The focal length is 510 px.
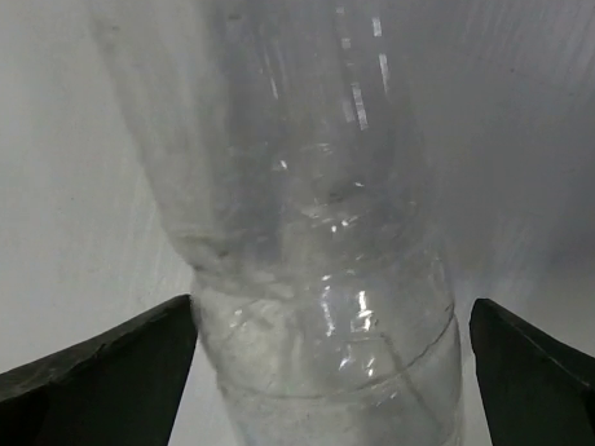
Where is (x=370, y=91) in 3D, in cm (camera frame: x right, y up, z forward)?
(2.0, 3.6, 14.0)

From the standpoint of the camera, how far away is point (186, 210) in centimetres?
16.1

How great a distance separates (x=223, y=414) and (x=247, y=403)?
0.086ft

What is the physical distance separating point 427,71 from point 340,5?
0.029m

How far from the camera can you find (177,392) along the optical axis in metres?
0.139

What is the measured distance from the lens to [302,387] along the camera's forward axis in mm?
158

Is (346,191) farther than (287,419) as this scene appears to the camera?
No

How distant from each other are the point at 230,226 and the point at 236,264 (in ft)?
0.039

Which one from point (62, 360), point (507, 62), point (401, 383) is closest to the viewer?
point (62, 360)

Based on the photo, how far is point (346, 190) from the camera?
0.471 ft

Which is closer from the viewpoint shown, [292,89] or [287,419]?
[292,89]

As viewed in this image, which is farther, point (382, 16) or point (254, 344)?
point (254, 344)

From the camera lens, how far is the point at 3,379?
0.301 feet

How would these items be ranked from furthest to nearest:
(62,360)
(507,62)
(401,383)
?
(401,383), (507,62), (62,360)

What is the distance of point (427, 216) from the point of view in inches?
5.84

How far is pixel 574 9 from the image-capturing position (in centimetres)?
12.6

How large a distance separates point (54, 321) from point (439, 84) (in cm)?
15.4

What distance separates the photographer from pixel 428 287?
0.152 metres

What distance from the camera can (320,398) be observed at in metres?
0.158

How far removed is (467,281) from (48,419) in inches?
4.70

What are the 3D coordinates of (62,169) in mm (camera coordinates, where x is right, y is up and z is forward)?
(-73, 16, 168)

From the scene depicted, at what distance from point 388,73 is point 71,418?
0.110m

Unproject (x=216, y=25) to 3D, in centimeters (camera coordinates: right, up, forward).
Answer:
(-2.2, 5.4, 14.4)
